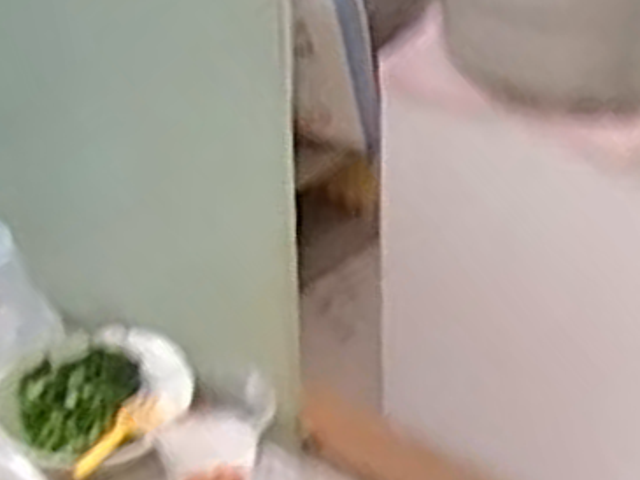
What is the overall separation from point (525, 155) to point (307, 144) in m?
0.812

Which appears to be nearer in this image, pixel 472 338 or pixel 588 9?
pixel 588 9

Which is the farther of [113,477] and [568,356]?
[568,356]

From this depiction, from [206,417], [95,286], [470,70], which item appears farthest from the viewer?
[470,70]

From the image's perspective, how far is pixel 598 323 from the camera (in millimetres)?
1344

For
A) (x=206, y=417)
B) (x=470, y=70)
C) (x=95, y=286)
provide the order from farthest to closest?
(x=470, y=70), (x=95, y=286), (x=206, y=417)

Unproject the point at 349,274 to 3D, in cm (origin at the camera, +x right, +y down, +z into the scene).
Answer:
(4.8, 5.6, 218.6)

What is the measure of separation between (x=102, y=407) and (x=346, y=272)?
1.236 metres

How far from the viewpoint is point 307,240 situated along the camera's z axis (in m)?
2.245

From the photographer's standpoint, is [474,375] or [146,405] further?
[474,375]

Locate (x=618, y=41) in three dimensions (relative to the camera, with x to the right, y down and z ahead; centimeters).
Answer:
(26.9, -18.0, 123.7)

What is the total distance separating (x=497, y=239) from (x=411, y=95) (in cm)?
17.6

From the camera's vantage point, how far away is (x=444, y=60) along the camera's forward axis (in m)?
1.384

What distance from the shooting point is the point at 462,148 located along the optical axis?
4.565ft

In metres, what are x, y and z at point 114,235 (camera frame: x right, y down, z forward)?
(-0.184, -0.004, 1.199)

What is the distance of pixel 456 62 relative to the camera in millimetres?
1363

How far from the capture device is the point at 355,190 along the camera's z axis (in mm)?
2222

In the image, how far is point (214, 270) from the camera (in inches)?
47.49

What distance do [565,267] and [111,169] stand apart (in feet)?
1.542

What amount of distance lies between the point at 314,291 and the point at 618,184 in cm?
91.0

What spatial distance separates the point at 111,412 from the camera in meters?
0.958

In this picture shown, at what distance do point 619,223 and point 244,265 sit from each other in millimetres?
369

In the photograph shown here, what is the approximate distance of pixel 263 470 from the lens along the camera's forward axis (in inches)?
35.73
